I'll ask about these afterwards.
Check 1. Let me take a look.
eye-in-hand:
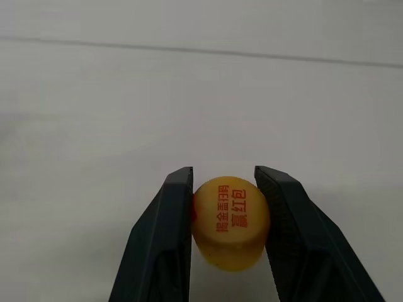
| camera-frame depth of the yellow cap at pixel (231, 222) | 3 in |
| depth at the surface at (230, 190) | 3 in |
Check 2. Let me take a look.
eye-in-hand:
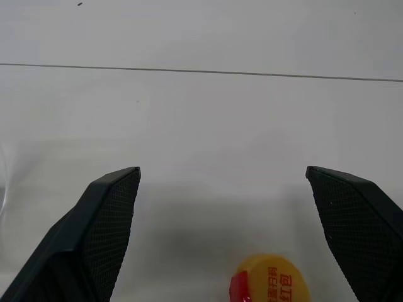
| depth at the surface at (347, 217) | 3 in |
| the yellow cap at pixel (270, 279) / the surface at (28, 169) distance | 5 in |
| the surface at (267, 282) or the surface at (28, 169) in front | the surface at (267, 282) |
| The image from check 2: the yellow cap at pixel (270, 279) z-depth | 4 in |
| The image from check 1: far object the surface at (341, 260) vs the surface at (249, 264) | the surface at (249, 264) |
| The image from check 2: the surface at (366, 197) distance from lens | 3 in |
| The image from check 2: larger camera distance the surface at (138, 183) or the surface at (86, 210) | the surface at (138, 183) |
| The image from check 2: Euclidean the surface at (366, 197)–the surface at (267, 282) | 2 in |
